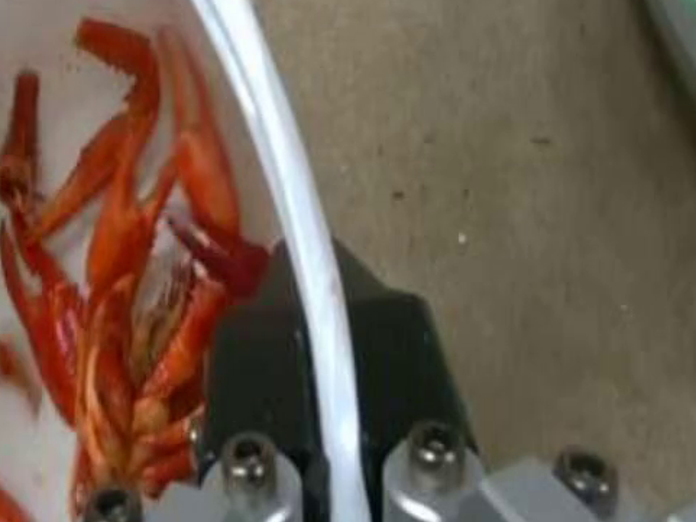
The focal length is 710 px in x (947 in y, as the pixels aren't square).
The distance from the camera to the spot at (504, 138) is 79.3 cm.
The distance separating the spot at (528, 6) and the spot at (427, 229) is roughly 21.1 cm.
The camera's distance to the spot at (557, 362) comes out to 75.7 cm.
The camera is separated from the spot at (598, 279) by 75.2 cm.
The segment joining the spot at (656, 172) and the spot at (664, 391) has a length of 15.9 cm.
